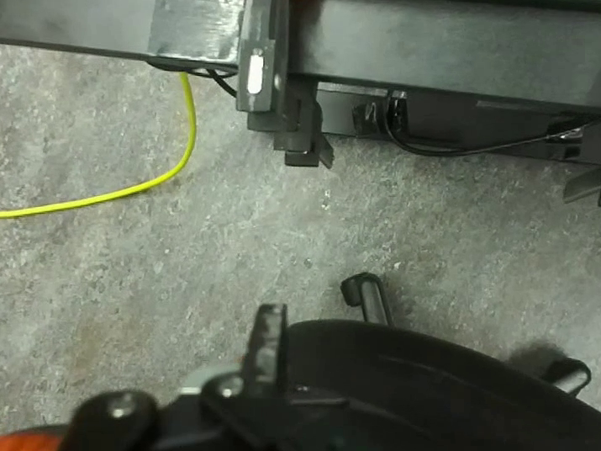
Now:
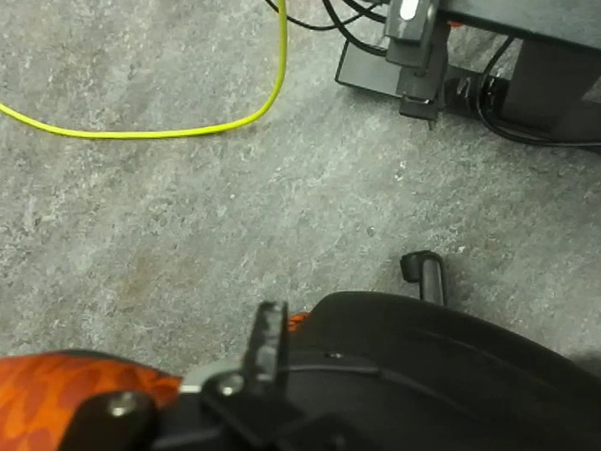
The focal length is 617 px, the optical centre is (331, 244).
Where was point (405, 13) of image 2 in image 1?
[252, 88]
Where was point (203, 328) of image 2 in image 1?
[159, 387]
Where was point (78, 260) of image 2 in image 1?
[20, 341]
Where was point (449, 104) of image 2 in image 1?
[360, 130]
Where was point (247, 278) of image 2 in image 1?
[194, 329]
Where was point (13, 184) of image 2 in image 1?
out of view
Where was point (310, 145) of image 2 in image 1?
[235, 189]
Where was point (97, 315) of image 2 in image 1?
[48, 394]
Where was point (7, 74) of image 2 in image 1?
out of view
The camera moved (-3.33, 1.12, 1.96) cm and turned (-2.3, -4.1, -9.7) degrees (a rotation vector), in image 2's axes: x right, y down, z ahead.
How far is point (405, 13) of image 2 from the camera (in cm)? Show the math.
In image 1: (252, 88)
Lens distortion: small
Without the rotation = (252, 88) rotated by (2.3, 4.1, 9.7) degrees = (325, 55)
Shift in x = 325 - 405 = -80 px
Pixels from centre = 325 - 331 = -6 px
Depth = (focal length * move right - pixels from centre * move ahead) / shift = (617 * (-3.33) - (-6) * 1.96) / (-80) = (-2054.61 - (-11.76)) / (-80) = -2042.85 / (-80) = 25.5 cm
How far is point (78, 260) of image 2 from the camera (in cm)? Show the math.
In image 1: (20, 341)
Lens distortion: small
Without the rotation = (20, 341) rotated by (2.3, 4.1, 9.7) degrees = (65, 265)
Shift in x = 65 - 78 = -13 px
Pixels from centre = 65 - 331 = -266 px
Depth = (focal length * move right - pixels from centre * move ahead) / shift = (617 * (-3.33) - (-266) * 1.96) / (-13) = (-2054.61 - (-521.36)) / (-13) = -1533.25 / (-13) = 117.9 cm
